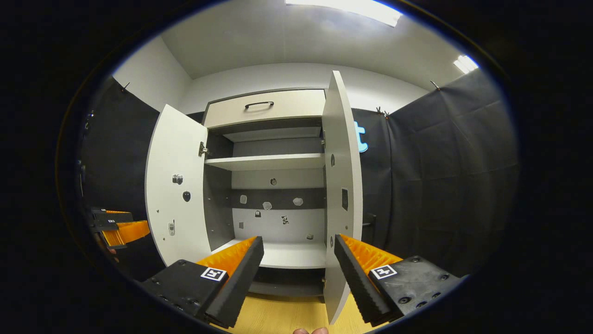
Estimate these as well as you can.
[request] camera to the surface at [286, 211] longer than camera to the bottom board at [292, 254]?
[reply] yes
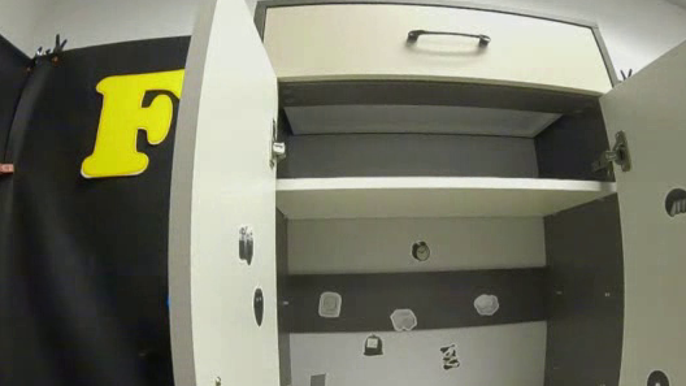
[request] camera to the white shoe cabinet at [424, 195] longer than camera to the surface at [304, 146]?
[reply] no
